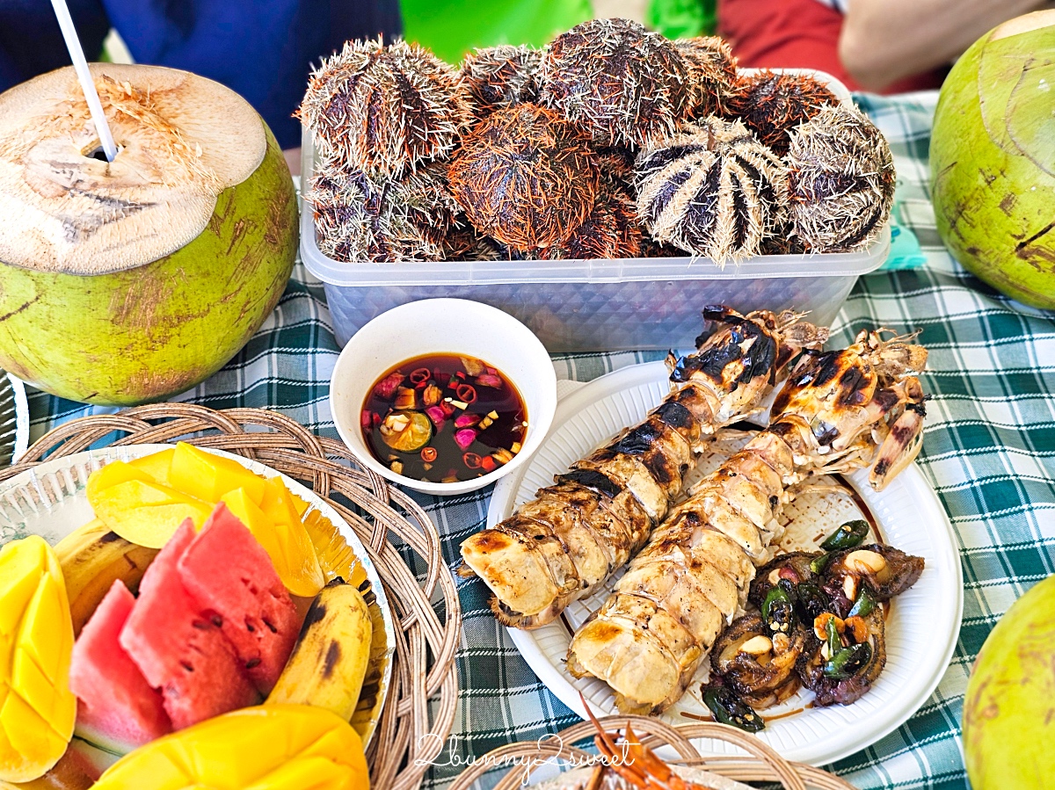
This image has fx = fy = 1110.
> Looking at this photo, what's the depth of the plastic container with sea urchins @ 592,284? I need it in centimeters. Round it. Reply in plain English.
Roughly 60 centimeters.
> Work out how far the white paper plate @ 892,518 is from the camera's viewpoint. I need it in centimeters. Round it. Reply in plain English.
Depth: 59 centimeters.
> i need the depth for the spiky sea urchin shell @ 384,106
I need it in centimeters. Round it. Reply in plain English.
Its depth is about 56 centimeters.
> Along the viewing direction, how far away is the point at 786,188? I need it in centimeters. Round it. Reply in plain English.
It's about 58 centimeters away.
